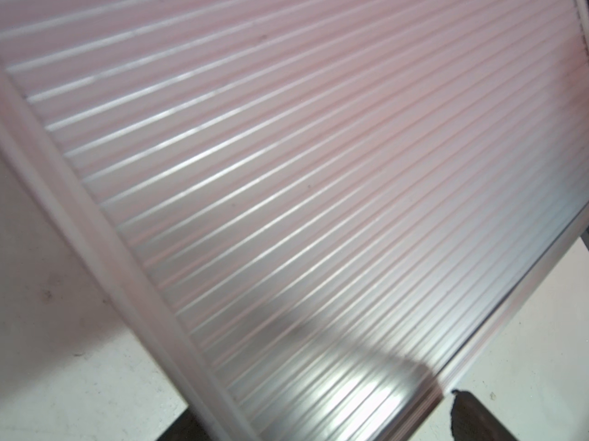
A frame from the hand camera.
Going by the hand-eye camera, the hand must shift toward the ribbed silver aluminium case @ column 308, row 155 up.
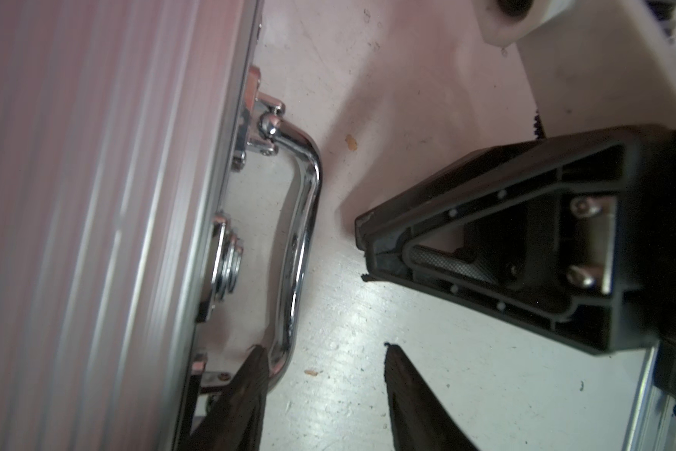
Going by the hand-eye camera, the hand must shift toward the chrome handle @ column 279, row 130 up.
